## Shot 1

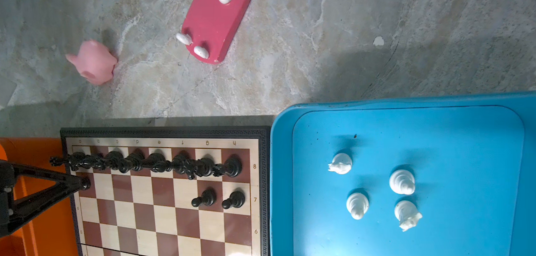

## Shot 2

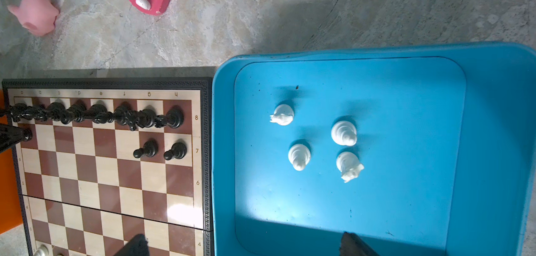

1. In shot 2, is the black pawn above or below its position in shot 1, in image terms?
Above
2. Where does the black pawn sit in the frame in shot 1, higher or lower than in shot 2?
Lower
